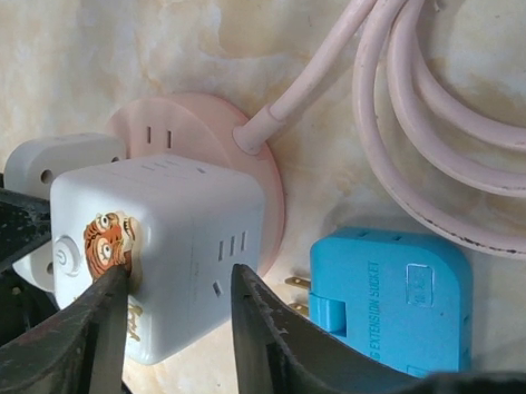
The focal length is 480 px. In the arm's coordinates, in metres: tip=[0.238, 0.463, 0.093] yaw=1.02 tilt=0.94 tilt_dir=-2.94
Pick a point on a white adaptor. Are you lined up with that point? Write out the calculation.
White adaptor: pixel (156, 214)
Where the gripper would land if lowered vertically: (181, 273)
Offset right in the image ≈ -0.003 m
Offset up in the image ≈ 0.020 m
Image right, in the arm's axes = (cos(yaw), sin(yaw)) = (cos(1.02), sin(1.02)) = (0.523, 0.852)
Image up, in the arm's axes = (-sin(yaw), cos(yaw)) = (-0.852, 0.523)
Move = offset right × image right + offset up × image up = -0.003 × (0.523, 0.852) + 0.020 × (-0.852, 0.523) = (-0.019, 0.008) m
Goal = tip + move = (0.238, 0.463) + (-0.019, 0.008) = (0.219, 0.471) m
Length of the move = √((-0.019)² + 0.008²) = 0.021 m
Lined up (within 0.02 m)? 0.021 ≥ 0.02, so no
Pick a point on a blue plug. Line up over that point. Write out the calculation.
Blue plug: pixel (392, 278)
Where the gripper would land if lowered vertically: (181, 273)
Offset right in the image ≈ 0.043 m
Offset up in the image ≈ -0.007 m
Image right, in the arm's axes = (cos(yaw), sin(yaw)) = (cos(1.02), sin(1.02)) = (0.523, 0.852)
Image up, in the arm's axes = (-sin(yaw), cos(yaw)) = (-0.852, 0.523)
Move = offset right × image right + offset up × image up = 0.043 × (0.523, 0.852) + (-0.007) × (-0.852, 0.523) = (0.028, 0.033) m
Goal = tip + move = (0.238, 0.463) + (0.028, 0.033) = (0.266, 0.496) m
Length of the move = √(0.028² + 0.033²) = 0.043 m
Already lined up (within 0.02 m)? 0.043 ≥ 0.02, so no
